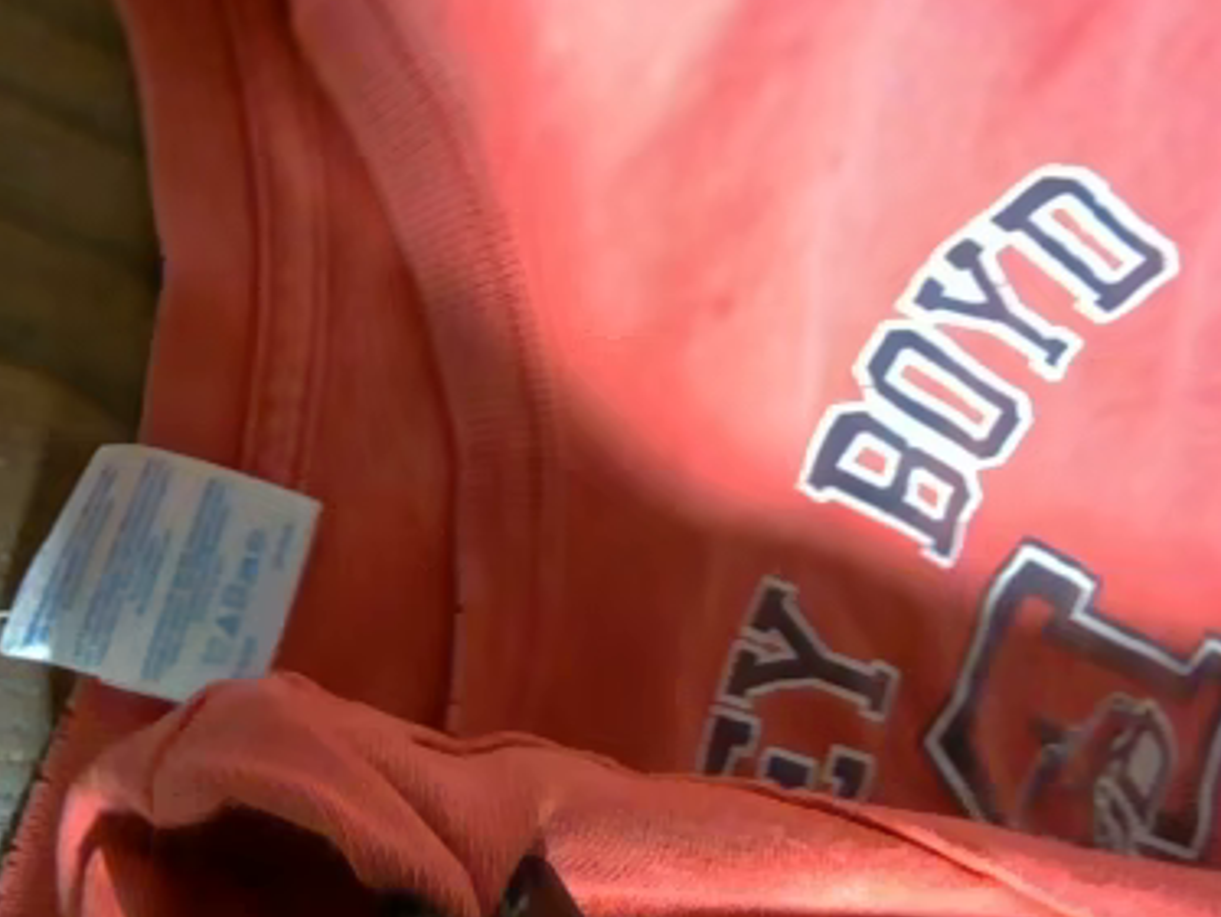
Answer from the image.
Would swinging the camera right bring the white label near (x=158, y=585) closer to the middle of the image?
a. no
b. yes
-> a
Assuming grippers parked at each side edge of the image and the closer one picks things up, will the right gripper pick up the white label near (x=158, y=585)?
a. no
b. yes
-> a
